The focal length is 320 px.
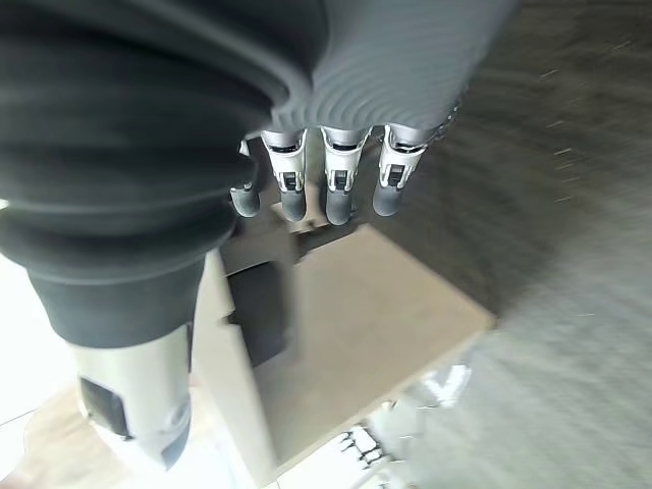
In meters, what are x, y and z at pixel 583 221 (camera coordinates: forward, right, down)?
(0.625, 0.535, -0.078)

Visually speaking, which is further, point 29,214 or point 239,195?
point 239,195

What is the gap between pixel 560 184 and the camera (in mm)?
639

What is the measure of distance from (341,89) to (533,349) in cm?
96.1

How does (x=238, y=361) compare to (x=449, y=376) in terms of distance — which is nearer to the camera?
(x=238, y=361)

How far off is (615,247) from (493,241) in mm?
241

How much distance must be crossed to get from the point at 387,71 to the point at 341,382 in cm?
73.7

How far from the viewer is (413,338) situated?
0.84 meters

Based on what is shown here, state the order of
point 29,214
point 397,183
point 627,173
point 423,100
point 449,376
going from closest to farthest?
point 29,214 → point 423,100 → point 397,183 → point 627,173 → point 449,376

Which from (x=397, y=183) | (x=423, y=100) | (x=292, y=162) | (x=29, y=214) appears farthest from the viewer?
(x=397, y=183)

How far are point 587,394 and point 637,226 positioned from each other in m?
0.41

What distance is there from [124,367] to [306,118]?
0.238ft

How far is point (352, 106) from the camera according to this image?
0.280 feet

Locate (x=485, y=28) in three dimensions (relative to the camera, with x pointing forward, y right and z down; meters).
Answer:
(0.070, 0.039, -0.051)

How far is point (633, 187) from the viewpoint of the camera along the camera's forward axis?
54.3cm

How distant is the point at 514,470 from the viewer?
1010 mm

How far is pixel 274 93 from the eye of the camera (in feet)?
0.22

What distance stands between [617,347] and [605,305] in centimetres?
9.4

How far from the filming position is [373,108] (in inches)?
3.46

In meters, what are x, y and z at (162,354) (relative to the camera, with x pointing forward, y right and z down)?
(0.065, -0.030, 0.019)

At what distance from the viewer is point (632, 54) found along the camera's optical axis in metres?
0.48

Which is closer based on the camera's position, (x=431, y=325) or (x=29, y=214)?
(x=29, y=214)

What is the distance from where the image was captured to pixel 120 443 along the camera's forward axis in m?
0.07
